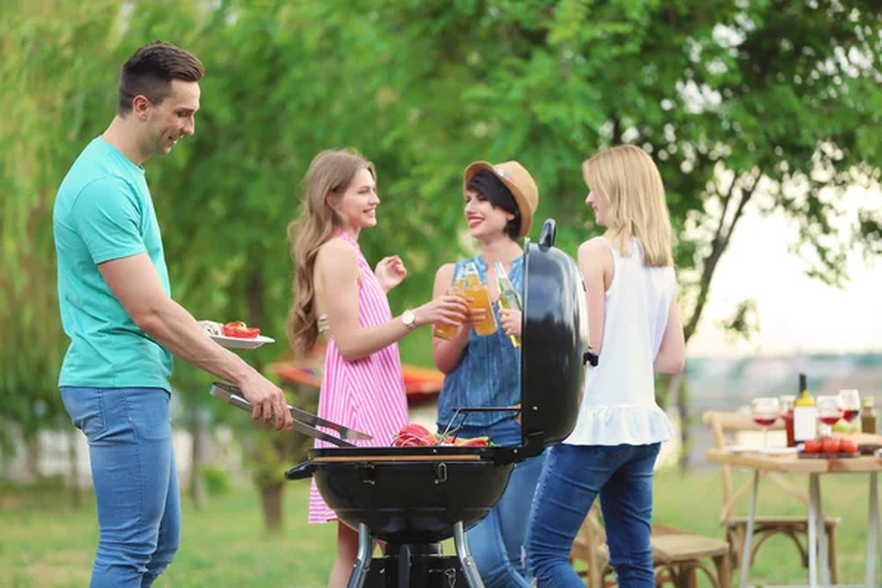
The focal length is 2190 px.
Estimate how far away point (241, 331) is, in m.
6.522
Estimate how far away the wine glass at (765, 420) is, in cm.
990.2
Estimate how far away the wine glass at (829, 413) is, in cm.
949.1
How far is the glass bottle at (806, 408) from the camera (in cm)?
977.4
